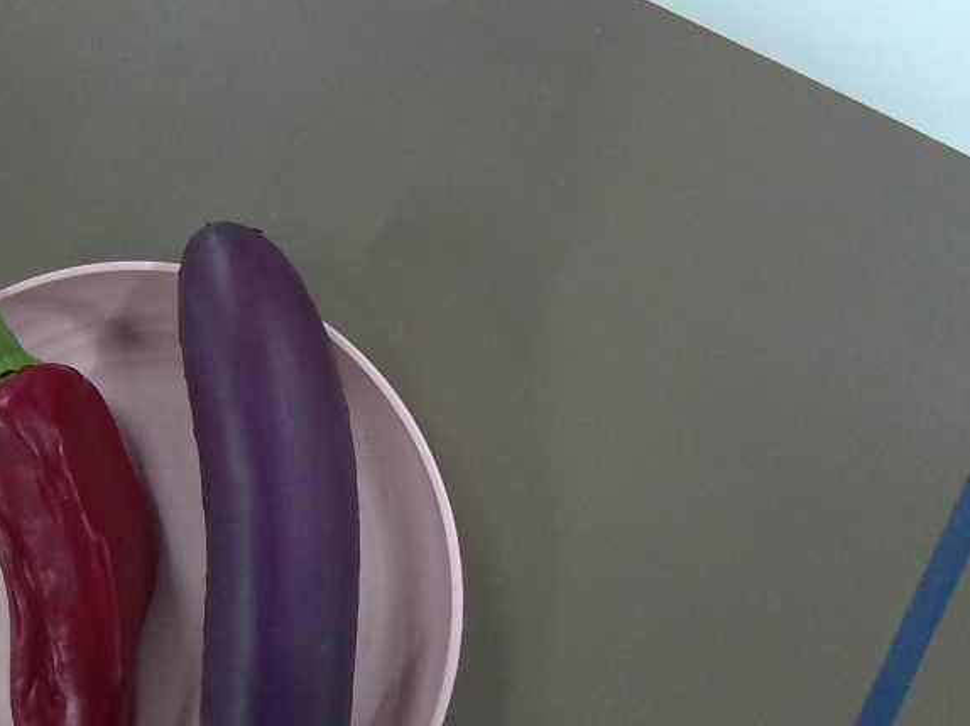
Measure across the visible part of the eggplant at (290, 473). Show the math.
Physical size ≈ 3.9 cm
Opposite edges: (201, 478), (354, 470)
Size in the image = √((354 - 201)² + (478 - 470)²) = 153 px
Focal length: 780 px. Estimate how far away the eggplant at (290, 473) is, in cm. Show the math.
Distance = focal length × physical size / size in the image = 780 × 3.9 / 153 = 19.9 cm
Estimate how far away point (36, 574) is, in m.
0.22
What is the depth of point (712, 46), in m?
0.27
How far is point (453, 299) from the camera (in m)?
0.26
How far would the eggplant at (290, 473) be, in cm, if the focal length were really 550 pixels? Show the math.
Distance = focal length × physical size / size in the image = 550 × 3.9 / 153 = 14.0 cm
